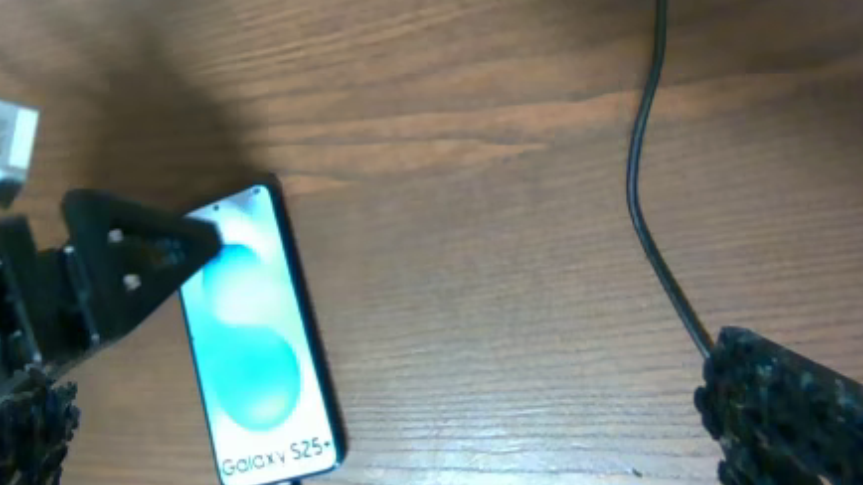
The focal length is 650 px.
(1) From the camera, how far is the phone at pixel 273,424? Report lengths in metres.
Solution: 0.341
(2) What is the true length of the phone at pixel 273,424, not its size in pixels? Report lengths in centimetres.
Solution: 15.5
